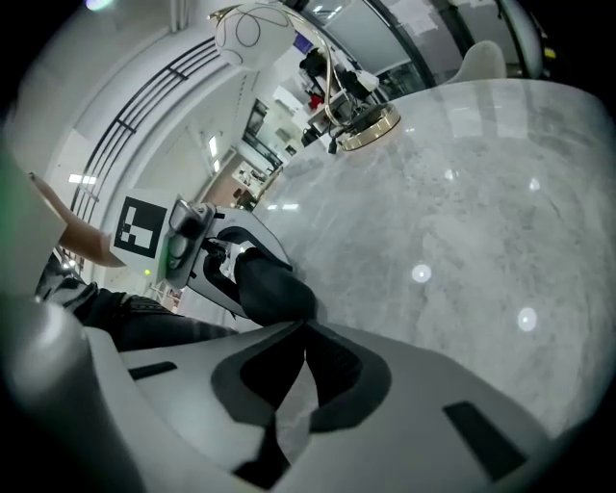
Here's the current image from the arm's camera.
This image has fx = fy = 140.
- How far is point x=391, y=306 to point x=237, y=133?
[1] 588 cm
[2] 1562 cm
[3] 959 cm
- [1] 588 cm
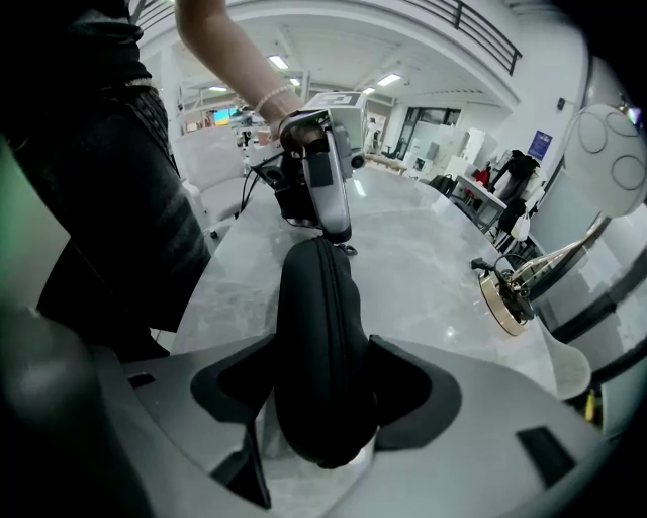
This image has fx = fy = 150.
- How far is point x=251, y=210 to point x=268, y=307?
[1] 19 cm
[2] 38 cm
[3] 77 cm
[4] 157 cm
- [1] 19 cm
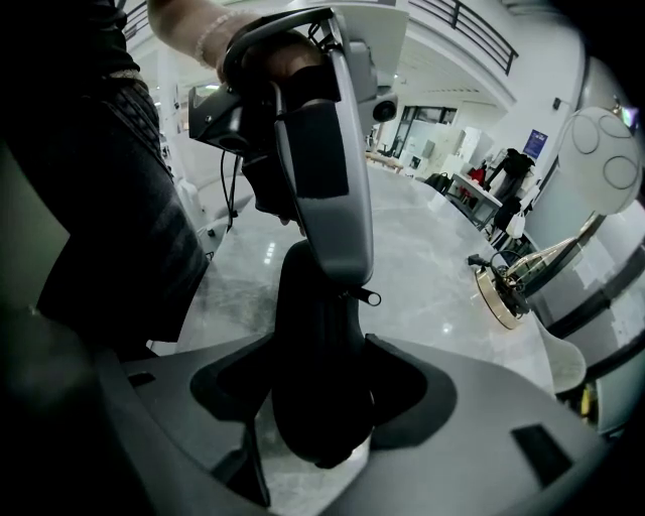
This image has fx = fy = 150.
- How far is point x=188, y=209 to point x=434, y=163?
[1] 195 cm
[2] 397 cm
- [2] 397 cm
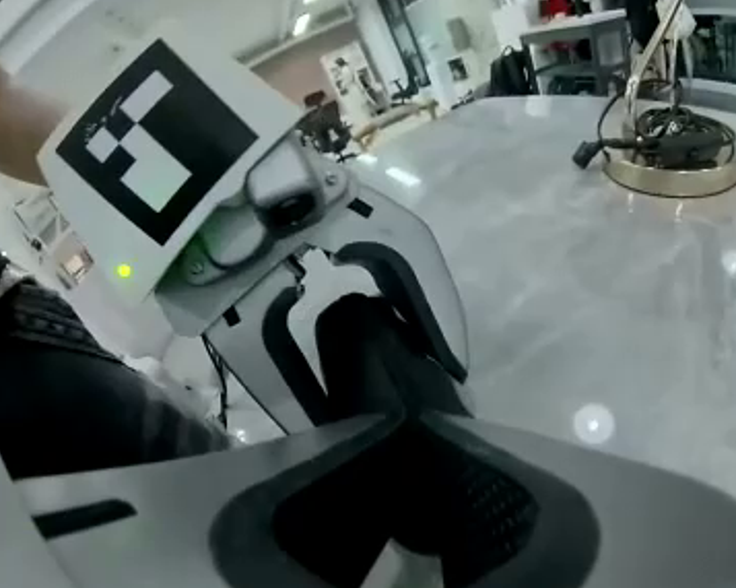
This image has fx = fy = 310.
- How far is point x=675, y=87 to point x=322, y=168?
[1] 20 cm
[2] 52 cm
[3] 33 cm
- [3] 33 cm
